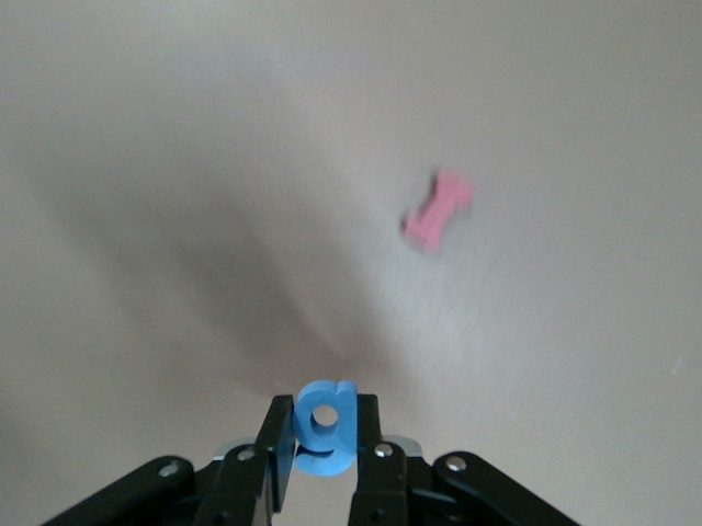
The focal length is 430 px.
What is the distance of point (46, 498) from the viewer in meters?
0.175

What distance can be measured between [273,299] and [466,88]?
0.121m

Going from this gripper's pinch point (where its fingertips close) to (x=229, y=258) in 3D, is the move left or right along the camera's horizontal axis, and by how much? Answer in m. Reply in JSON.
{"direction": "left", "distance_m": 0.040}

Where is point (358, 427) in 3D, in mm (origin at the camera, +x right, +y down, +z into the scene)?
(1, 53, 136)

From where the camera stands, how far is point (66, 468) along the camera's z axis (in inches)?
6.87

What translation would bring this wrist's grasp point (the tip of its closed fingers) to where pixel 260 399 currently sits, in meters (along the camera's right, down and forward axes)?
(-0.028, -0.003, 0.014)

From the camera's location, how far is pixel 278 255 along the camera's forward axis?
17.7 cm

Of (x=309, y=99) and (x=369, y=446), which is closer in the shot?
(x=369, y=446)

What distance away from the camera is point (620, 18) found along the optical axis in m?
0.180

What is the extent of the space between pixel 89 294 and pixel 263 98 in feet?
0.353

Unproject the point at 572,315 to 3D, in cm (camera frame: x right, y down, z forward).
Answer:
(9.6, 2.2, 18.5)

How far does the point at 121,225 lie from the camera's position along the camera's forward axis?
17.2 centimetres

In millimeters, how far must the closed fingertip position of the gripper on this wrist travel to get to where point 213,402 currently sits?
50

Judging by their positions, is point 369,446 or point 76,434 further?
point 76,434

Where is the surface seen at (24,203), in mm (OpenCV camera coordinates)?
(-133, -25, 170)

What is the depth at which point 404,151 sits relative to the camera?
0.178 metres

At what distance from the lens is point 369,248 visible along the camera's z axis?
179 millimetres

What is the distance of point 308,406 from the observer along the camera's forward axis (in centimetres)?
14.6

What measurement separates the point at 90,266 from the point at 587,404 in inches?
8.65

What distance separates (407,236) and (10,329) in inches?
6.59

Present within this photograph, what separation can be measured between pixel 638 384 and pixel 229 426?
0.590ft

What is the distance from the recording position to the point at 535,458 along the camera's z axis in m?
0.185

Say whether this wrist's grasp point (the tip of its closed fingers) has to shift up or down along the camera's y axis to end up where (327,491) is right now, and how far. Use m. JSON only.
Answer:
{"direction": "down", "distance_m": 0.037}

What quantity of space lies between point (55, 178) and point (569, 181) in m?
0.214
